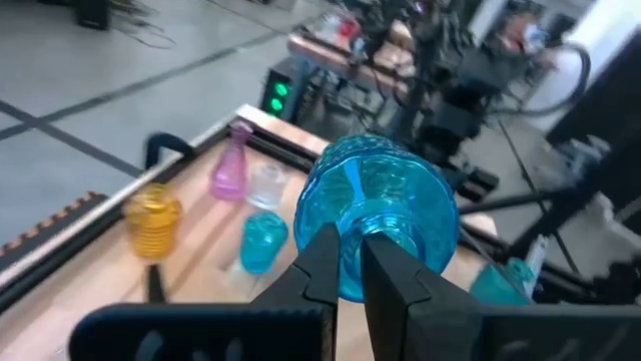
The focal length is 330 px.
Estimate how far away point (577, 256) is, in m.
2.500
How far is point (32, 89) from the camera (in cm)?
198.7
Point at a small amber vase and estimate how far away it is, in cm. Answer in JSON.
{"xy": [152, 209], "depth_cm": 42.6}
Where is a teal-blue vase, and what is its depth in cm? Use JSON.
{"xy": [375, 191], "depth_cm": 11.3}
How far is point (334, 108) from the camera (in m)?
2.781
